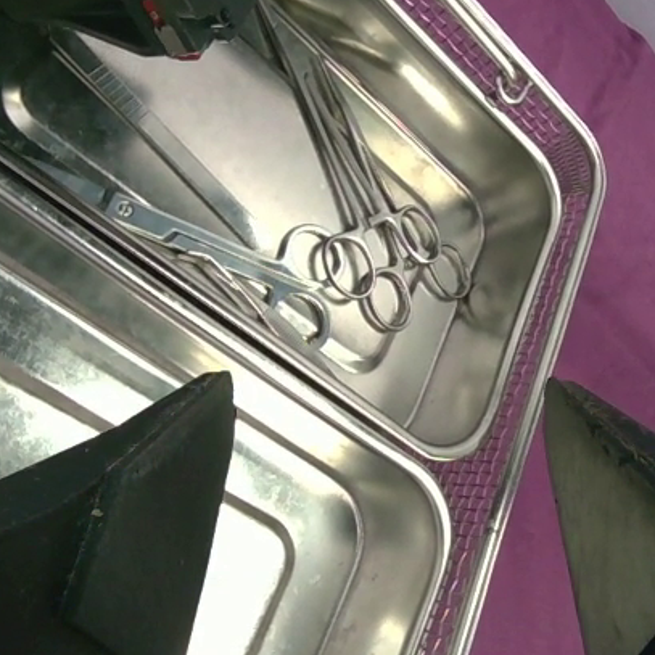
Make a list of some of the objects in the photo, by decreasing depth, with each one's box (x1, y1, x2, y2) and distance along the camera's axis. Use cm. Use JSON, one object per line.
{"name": "silver surgical scissors", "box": [261, 2, 472, 332], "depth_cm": 31.5}
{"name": "silver surgical scissors", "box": [40, 164, 332, 349], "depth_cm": 27.8}

